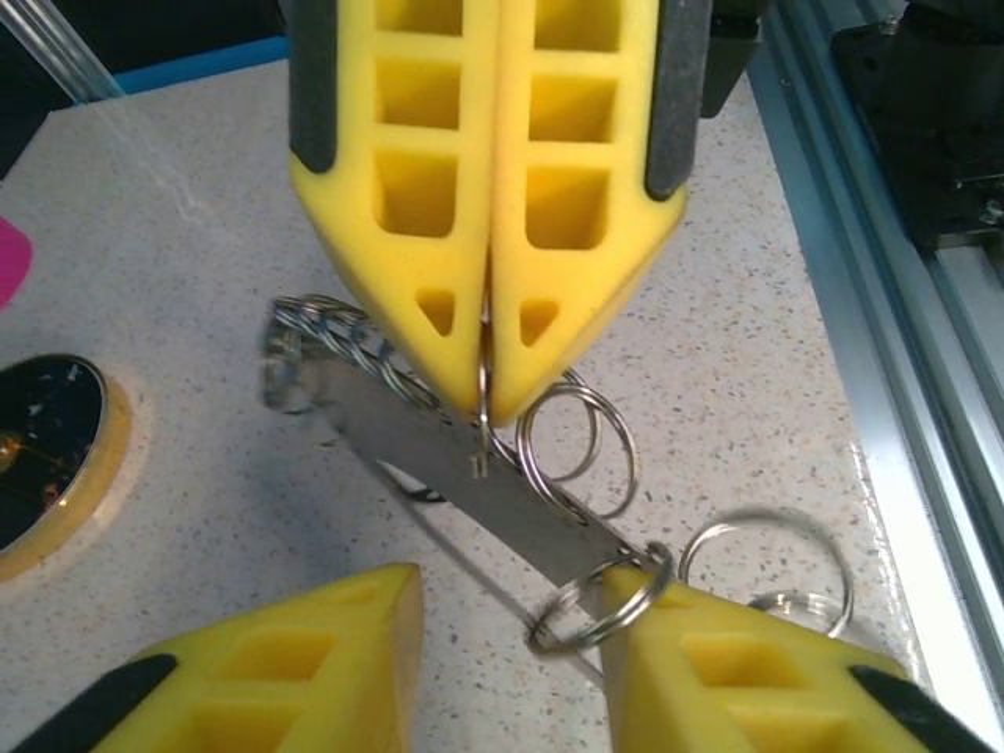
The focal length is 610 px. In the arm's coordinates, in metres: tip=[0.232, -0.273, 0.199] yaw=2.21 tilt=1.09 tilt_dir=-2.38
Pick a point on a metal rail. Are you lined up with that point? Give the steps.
Metal rail: pixel (894, 267)
Going straight down, the gripper lands at: (620, 718)
Error right in the picture: about 0.167 m
Error up in the picture: about 0.210 m
Picture right, in the arm's axes = (cos(yaw), sin(yaw)) = (cos(2.21), sin(2.21)) = (-0.597, 0.803)
Picture up, in the arm's axes = (-sin(yaw), cos(yaw)) = (-0.803, -0.597)
Move = error right * picture right + error up * picture up = 0.167 * (-0.597, 0.803) + 0.210 * (-0.803, -0.597) = (-0.268, 0.009) m
Target = tip + move = (0.232, -0.273) + (-0.268, 0.009) = (-0.036, -0.264) m
Distance to move = sqrt((-0.268)^2 + 0.009^2) = 0.268 m
Lined up (within 0.02 m)? 0.268 >= 0.02, so no
